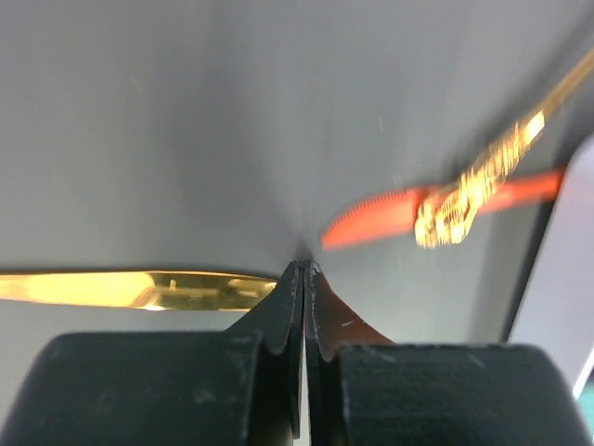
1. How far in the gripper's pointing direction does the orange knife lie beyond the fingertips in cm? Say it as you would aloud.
one centimetre
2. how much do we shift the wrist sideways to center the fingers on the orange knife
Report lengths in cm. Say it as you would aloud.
three centimetres right
